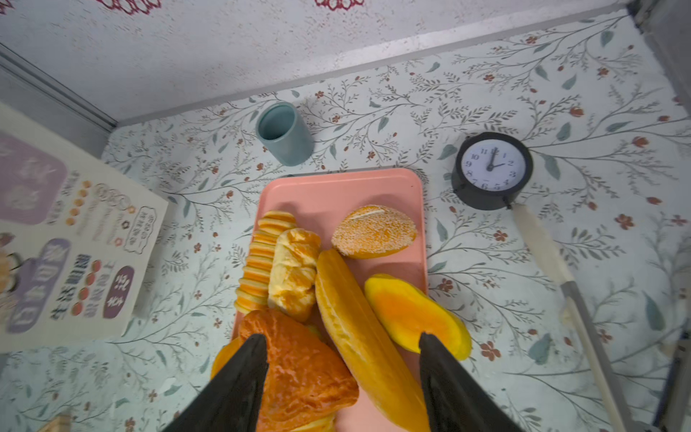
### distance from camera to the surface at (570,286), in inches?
about 10.3 inches

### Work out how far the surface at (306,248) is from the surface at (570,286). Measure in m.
about 0.303 metres

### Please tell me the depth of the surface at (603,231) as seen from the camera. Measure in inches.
about 11.0 inches

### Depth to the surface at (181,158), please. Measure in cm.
about 53.4 centimetres

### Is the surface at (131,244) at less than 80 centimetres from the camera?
yep

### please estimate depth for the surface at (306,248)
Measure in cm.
about 31.4 centimetres

